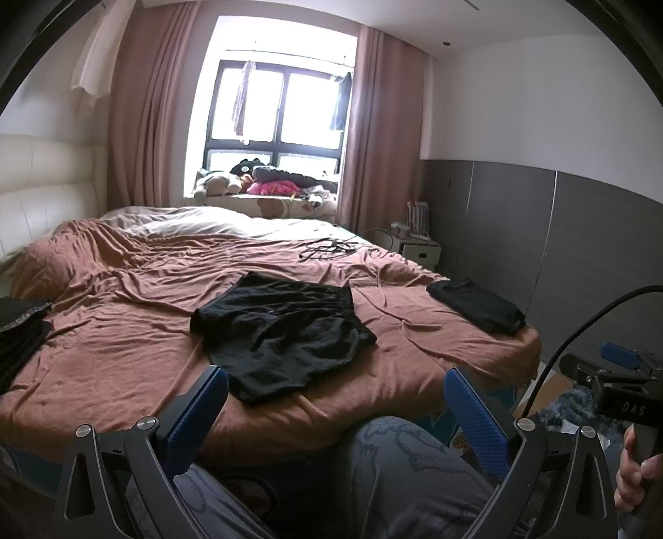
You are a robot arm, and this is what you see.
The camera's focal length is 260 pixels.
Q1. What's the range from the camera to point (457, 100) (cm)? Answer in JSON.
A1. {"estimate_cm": 164}

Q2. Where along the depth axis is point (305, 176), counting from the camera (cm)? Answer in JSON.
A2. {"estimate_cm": 210}

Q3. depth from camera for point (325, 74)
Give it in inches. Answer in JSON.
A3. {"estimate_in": 86}

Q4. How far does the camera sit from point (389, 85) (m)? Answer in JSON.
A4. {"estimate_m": 1.67}

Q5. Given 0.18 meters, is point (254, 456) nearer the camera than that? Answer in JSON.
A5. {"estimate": false}

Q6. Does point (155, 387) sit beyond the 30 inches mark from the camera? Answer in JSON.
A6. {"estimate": false}

